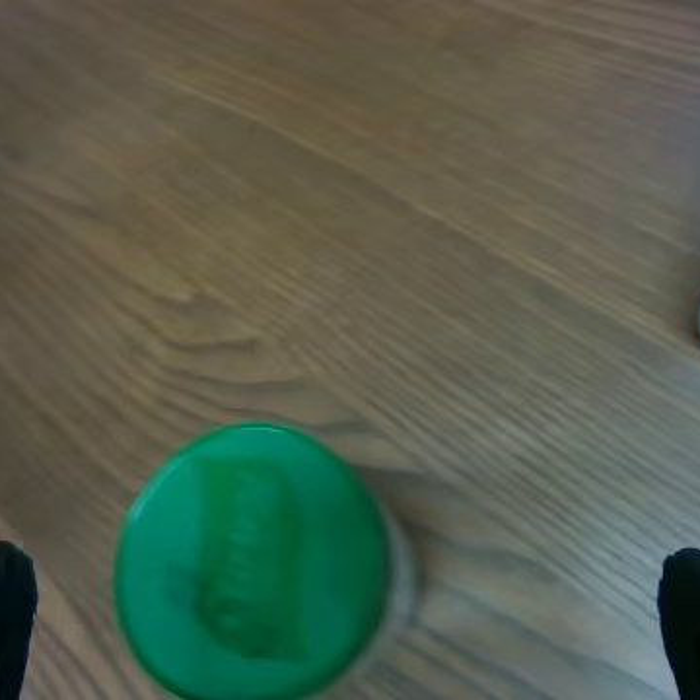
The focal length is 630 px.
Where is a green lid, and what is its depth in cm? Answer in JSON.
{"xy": [253, 560], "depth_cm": 14.6}
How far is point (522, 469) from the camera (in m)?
0.227
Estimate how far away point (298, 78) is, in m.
0.327
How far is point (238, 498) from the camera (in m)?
0.152
